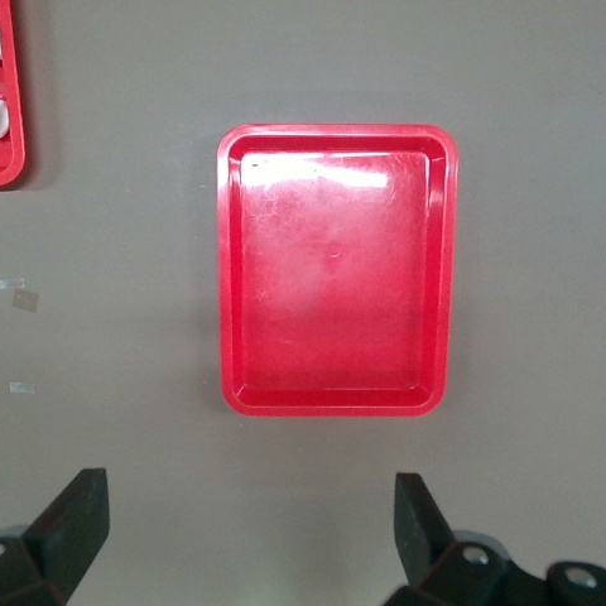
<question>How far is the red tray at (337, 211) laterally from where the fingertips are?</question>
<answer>7.2 centimetres right</answer>
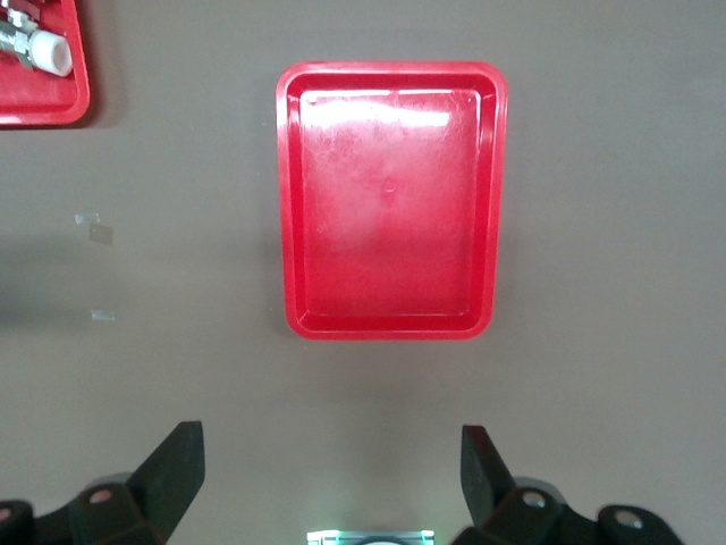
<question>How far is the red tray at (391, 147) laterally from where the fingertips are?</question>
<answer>4.6 centimetres right</answer>
